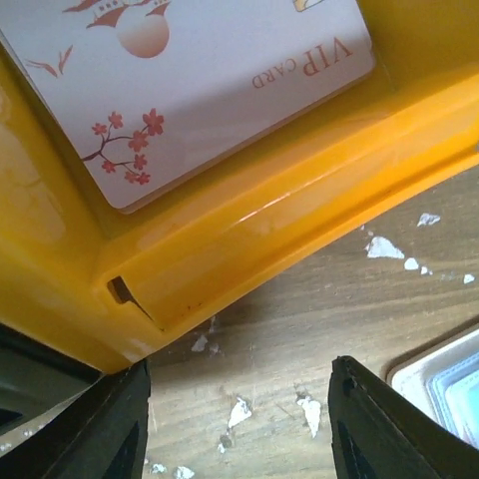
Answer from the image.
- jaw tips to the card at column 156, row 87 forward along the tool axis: 0.036 m.
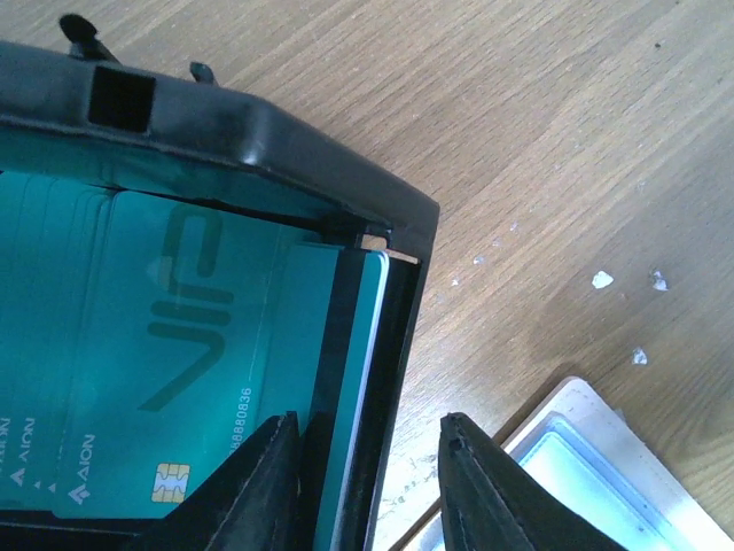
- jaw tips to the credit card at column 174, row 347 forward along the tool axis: 0.027 m.
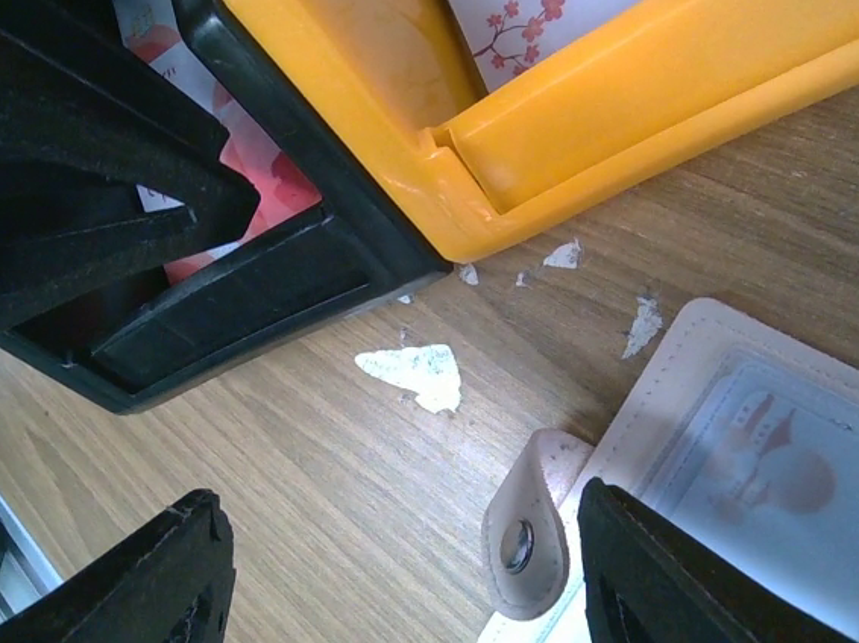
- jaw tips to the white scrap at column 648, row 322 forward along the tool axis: 0.047 m.
